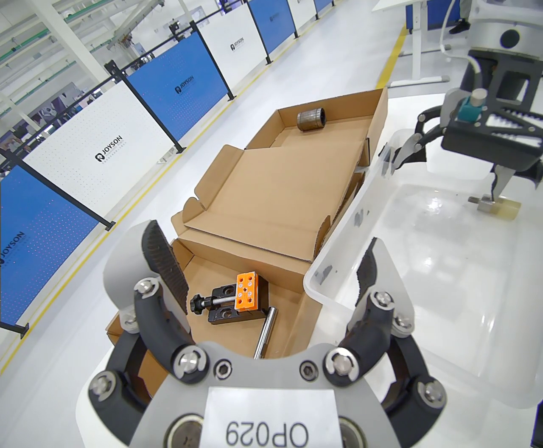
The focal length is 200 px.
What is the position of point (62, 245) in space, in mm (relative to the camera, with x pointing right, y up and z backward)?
(-2139, -193, -2077)

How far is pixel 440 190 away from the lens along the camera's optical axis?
1.064 ft

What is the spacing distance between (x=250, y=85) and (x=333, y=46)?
5.049 feet

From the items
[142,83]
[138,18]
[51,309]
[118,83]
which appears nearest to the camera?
[51,309]

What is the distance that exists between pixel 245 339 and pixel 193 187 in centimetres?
206.9

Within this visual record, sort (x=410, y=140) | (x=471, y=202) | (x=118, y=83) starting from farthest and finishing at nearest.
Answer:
(x=118, y=83), (x=471, y=202), (x=410, y=140)

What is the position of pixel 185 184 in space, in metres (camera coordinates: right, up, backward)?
(-0.854, 0.482, -2.281)

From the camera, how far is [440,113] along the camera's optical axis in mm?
221

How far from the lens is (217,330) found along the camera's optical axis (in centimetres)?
33.9

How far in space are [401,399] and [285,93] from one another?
334.6 centimetres

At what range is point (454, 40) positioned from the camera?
1.955m

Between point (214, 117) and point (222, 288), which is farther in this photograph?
point (214, 117)

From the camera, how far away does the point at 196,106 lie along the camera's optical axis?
3.070 m

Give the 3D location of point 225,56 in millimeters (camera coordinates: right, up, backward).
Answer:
(-604, 2868, -3311)

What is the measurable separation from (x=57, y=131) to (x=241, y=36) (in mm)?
3330

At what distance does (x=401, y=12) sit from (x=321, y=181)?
5.356 metres

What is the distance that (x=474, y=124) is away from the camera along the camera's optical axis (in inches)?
7.85

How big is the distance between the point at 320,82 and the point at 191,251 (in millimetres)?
2995

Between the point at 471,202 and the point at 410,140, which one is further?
the point at 471,202

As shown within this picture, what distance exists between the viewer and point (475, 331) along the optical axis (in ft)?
0.682

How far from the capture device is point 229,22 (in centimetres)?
321.6

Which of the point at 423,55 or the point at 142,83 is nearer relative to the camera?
the point at 423,55

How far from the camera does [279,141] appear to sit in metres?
0.637
